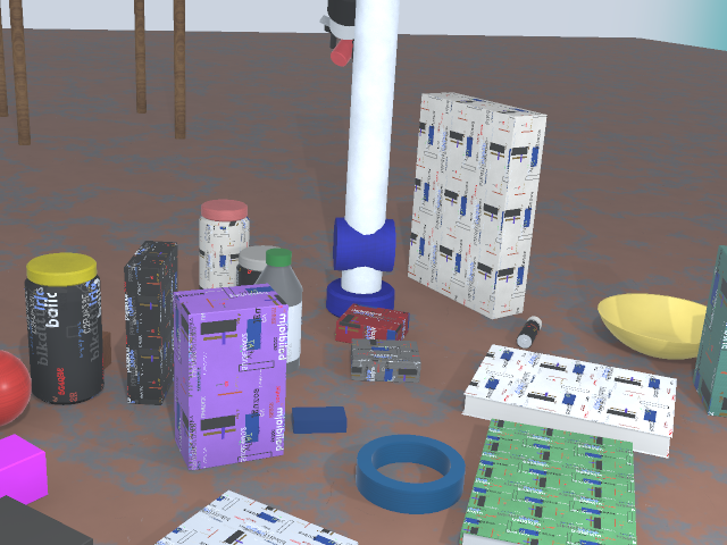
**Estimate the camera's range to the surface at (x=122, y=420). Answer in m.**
0.968 m.

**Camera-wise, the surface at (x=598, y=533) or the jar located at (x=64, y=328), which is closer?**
The surface at (x=598, y=533).

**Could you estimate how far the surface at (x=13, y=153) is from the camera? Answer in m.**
2.093 m.

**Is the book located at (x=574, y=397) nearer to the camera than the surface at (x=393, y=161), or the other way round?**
The book located at (x=574, y=397).

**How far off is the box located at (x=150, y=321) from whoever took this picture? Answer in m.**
0.971 m.

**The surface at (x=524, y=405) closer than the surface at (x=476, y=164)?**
Yep.

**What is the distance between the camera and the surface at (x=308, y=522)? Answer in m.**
0.787 m.

